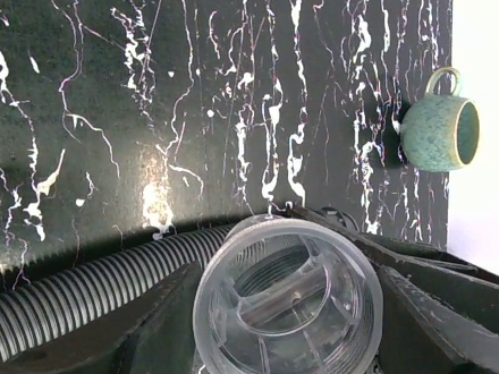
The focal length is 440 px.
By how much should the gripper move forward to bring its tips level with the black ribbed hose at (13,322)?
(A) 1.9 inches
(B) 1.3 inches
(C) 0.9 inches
B
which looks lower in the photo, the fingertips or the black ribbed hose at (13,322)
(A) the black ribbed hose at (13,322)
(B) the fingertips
A
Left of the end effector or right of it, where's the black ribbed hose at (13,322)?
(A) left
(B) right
A
